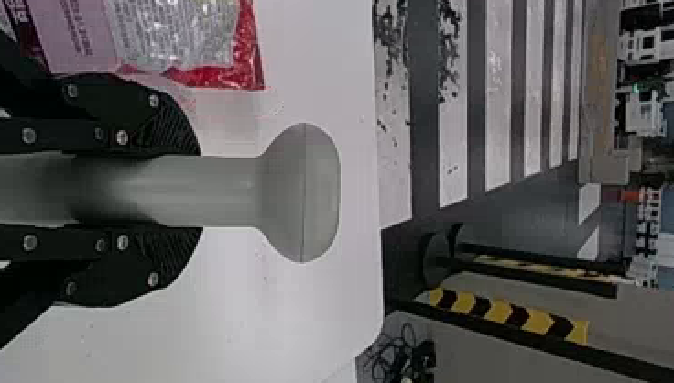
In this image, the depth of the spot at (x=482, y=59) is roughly nine feet.
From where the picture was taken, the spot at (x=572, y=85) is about sixteen feet away.
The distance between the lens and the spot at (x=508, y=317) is seven feet.
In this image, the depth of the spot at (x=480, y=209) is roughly ten feet.
